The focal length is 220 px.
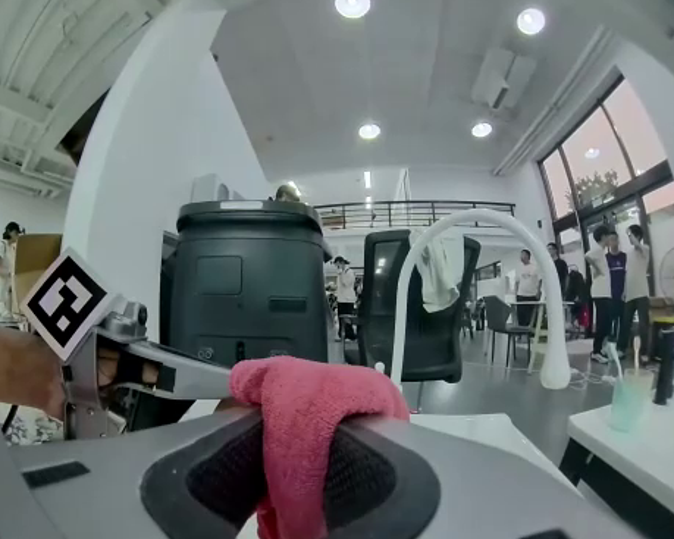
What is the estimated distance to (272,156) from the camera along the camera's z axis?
5.664 m

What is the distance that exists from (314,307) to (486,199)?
6.476 m

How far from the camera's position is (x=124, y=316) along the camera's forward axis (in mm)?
134

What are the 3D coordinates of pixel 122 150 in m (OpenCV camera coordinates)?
(-0.562, -0.351, 0.404)

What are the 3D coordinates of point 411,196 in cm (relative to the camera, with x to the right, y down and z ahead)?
(198.6, -193.2, 576.9)

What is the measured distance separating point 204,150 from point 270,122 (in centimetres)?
337.8

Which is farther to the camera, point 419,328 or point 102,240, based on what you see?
point 419,328

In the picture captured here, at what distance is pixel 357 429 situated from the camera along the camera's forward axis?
0.229 feet

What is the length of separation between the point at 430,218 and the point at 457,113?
252.8cm

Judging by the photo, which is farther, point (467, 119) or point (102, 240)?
point (467, 119)

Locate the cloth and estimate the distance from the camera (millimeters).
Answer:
(309, 436), 70 millimeters

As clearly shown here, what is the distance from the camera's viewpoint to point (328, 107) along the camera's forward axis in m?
4.388

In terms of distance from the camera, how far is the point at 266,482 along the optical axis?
0.072m

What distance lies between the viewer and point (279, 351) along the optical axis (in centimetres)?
63.0

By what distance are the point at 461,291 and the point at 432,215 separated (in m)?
5.276

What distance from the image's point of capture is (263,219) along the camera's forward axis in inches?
25.94

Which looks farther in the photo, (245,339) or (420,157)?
(420,157)

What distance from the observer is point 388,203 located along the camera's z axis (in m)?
5.806
